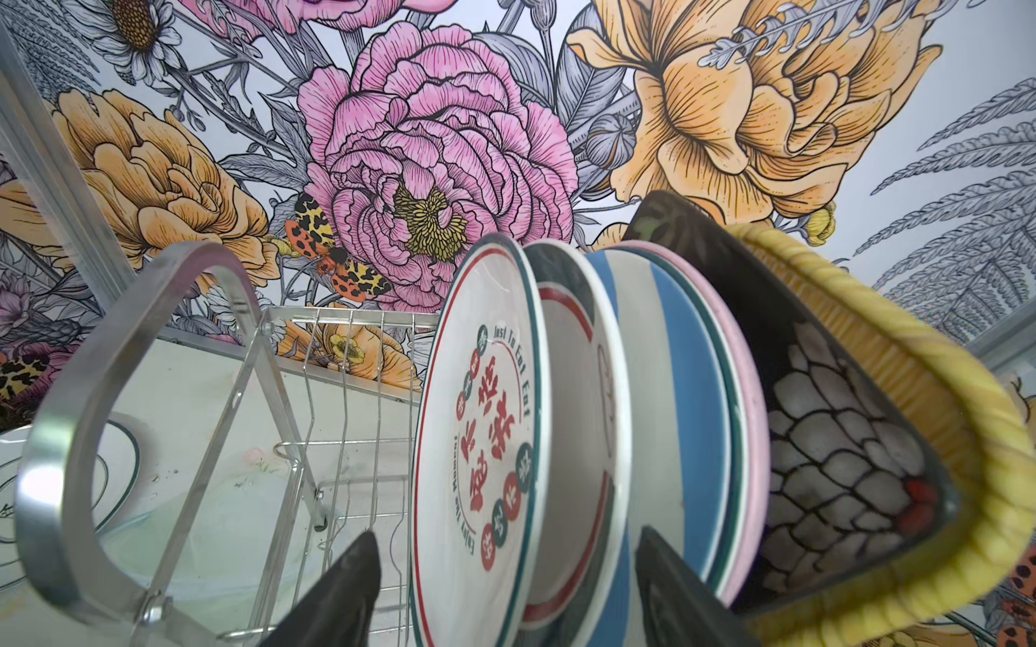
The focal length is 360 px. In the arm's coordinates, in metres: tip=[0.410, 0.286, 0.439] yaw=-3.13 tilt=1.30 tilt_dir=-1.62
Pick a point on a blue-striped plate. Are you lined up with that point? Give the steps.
Blue-striped plate: pixel (678, 391)
Where the gripper would land if it went straight down: (479, 603)
Error right in the image ≈ 0.064 m
Error up in the image ≈ 0.053 m
Image right, in the arm's axes = (cos(yaw), sin(yaw)) = (cos(-3.13), sin(-3.13)) = (-1.000, -0.012)
Image up, in the arm's axes = (-sin(yaw), cos(yaw)) = (0.012, -1.000)
Move = error right × image right + error up × image up = 0.064 × (-1.000, -0.012) + 0.053 × (0.012, -1.000) = (-0.063, -0.054) m
New position = tip + move = (0.410, 0.286) + (-0.063, -0.054) = (0.347, 0.232) m
Length of the move = √((-0.063)² + (-0.054)²) = 0.083 m
Lined up (within 0.02 m)? 0.083 ≥ 0.02, so no
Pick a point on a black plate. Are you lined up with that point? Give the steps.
Black plate: pixel (829, 448)
Where the gripper would land if it went straight down: (479, 603)
Error right in the image ≈ 0.116 m
Error up in the image ≈ 0.037 m
Image right, in the arm's axes = (cos(yaw), sin(yaw)) = (cos(-3.13), sin(-3.13)) = (-1.000, -0.012)
Image up, in the arm's axes = (-sin(yaw), cos(yaw)) = (0.012, -1.000)
Move = error right × image right + error up × image up = 0.116 × (-1.000, -0.012) + 0.037 × (0.012, -1.000) = (-0.116, -0.038) m
New position = tip + move = (0.410, 0.286) + (-0.116, -0.038) = (0.294, 0.248) m
Length of the move = √((-0.116)² + (-0.038)²) = 0.122 m
Lined up (within 0.02 m)? 0.122 ≥ 0.02, so no
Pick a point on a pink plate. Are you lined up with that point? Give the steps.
Pink plate: pixel (750, 391)
Where the gripper would land if it went straight down: (479, 603)
Error right in the image ≈ 0.079 m
Error up in the image ≈ 0.044 m
Image right, in the arm's axes = (cos(yaw), sin(yaw)) = (cos(-3.13), sin(-3.13)) = (-1.000, -0.012)
Image up, in the arm's axes = (-sin(yaw), cos(yaw)) = (0.012, -1.000)
Move = error right × image right + error up × image up = 0.079 × (-1.000, -0.012) + 0.044 × (0.012, -1.000) = (-0.078, -0.045) m
New position = tip + move = (0.410, 0.286) + (-0.078, -0.045) = (0.332, 0.241) m
Length of the move = √((-0.078)² + (-0.045)²) = 0.090 m
Lined up (within 0.02 m)? 0.090 ≥ 0.02, so no
